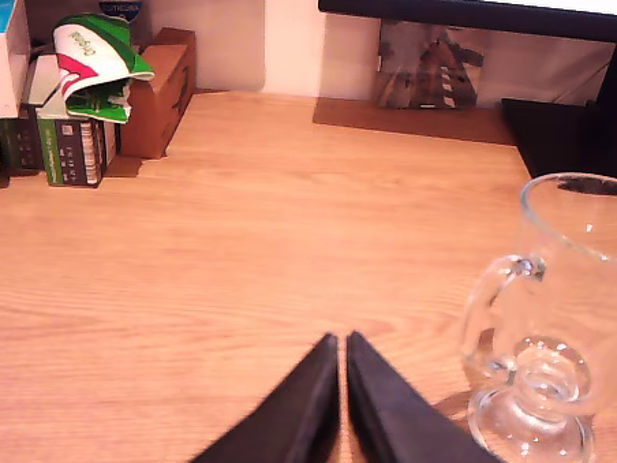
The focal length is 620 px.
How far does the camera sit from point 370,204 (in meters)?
0.43

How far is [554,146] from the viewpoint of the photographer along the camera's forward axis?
53.4 cm

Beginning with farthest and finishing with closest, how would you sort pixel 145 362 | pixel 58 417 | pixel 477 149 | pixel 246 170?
1. pixel 477 149
2. pixel 246 170
3. pixel 145 362
4. pixel 58 417

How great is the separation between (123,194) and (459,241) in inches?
8.86

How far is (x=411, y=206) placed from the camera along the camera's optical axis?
0.44 metres

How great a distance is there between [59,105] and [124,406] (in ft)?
0.73

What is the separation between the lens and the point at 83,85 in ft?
1.32

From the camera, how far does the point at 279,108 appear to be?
57.1 cm

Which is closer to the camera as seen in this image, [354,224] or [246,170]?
[354,224]

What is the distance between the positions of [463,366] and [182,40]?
38.7 centimetres

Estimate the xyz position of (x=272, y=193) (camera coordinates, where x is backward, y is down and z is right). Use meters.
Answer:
(-0.435, -0.027, -0.025)

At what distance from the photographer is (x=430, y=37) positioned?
568 millimetres

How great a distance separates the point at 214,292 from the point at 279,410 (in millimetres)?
244

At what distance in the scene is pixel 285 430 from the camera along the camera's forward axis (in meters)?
0.09

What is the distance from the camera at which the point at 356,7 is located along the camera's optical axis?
47.2 centimetres

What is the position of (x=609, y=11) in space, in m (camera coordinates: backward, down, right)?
(-0.442, -0.160, 0.218)

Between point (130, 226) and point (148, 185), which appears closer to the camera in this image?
point (130, 226)

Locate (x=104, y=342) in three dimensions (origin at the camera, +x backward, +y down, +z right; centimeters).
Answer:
(-29.9, 5.3, -9.7)

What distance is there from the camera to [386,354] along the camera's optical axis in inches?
12.09

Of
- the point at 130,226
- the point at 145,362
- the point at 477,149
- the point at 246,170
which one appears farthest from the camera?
the point at 477,149

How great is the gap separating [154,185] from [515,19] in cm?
29.1

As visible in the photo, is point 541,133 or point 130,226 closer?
point 130,226

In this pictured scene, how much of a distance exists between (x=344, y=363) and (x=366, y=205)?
0.21 metres
